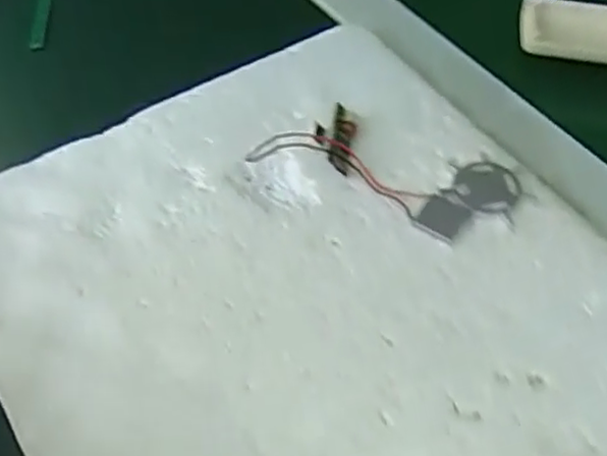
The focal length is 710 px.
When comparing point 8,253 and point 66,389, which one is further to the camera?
point 8,253

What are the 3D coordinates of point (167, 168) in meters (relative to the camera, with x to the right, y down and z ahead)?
(-0.064, -0.028, 0.337)

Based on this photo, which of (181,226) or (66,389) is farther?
(181,226)

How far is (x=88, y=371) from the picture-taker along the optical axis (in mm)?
281

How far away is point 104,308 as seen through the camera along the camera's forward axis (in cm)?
29.6

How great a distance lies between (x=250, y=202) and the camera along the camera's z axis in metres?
0.331

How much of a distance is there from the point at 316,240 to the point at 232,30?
0.222 meters

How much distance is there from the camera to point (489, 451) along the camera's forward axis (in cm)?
25.5

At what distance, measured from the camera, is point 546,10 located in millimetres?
394

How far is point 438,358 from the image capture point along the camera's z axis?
0.919 ft

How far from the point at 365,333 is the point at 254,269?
0.057m

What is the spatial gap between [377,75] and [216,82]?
8.5cm

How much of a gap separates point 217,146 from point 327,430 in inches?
5.90

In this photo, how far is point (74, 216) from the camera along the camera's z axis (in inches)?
12.66

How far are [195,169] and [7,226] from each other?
86 mm

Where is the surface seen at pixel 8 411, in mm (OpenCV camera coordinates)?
(-113, 71, 278)

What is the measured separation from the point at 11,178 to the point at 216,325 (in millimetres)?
127

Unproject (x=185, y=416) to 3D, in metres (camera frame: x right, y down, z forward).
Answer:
(-0.044, 0.071, 0.269)

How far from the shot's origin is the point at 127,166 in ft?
1.107

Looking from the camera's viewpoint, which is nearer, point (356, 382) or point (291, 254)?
point (356, 382)

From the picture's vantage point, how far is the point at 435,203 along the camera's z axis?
32.2 cm

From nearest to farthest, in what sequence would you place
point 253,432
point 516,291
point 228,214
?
point 253,432
point 516,291
point 228,214

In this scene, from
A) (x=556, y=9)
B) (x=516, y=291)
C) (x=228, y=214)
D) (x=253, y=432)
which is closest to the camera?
(x=253, y=432)
